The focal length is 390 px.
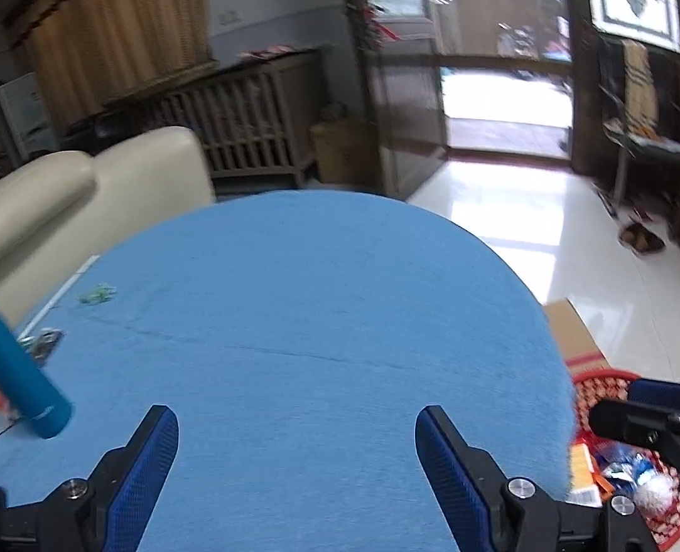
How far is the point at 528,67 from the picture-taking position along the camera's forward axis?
2.00 metres

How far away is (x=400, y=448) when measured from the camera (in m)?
0.31

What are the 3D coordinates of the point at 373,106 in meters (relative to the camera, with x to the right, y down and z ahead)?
(0.166, -0.761, 1.612)

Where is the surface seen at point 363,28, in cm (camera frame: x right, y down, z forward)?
(12.9, -105.6, 140.0)

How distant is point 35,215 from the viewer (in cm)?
58.5

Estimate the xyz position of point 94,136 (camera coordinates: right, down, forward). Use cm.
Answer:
(-233.5, -144.0, 304.5)

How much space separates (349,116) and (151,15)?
191.1 centimetres

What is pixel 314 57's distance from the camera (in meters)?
2.20

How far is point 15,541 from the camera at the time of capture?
0.148ft

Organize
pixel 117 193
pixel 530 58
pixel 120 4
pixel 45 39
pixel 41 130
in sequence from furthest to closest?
pixel 41 130 > pixel 45 39 > pixel 120 4 > pixel 530 58 > pixel 117 193

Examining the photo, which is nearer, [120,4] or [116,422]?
[116,422]

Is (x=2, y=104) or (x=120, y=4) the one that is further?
(x=2, y=104)

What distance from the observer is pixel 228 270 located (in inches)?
22.87

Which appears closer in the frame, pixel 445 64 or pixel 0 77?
pixel 445 64

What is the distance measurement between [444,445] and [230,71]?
2.25 m

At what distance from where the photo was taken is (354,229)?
630 millimetres

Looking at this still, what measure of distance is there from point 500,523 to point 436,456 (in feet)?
0.10

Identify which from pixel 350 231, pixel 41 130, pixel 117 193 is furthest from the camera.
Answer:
pixel 41 130

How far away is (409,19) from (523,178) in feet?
3.83

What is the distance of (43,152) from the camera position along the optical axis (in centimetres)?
332.6

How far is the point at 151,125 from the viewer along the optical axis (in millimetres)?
2306

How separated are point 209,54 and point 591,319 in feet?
9.74

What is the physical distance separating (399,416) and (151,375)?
29.4 cm
